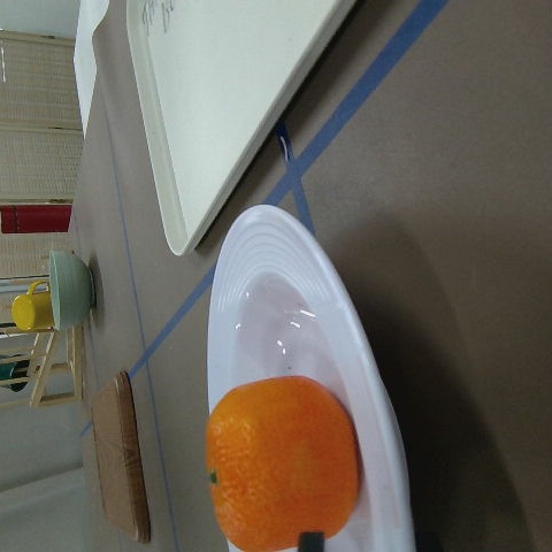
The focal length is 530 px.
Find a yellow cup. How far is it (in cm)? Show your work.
Location: (33, 307)
Edge pixels: (29, 287), (34, 327)
Size in pixels = sqrt((34 - 29)^2 + (327 - 287)^2) = 40 px
True size: about 7.8 cm
Distance from the camera = focal length * true size / size in pixels = 530 * 7.8 / 40 = 103.3 cm
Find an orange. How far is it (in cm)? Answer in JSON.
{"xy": [281, 439], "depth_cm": 18.1}
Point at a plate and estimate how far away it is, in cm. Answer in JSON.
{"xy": [283, 319], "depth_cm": 25.2}
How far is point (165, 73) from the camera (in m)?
0.45
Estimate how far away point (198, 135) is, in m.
0.39
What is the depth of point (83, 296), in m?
0.86
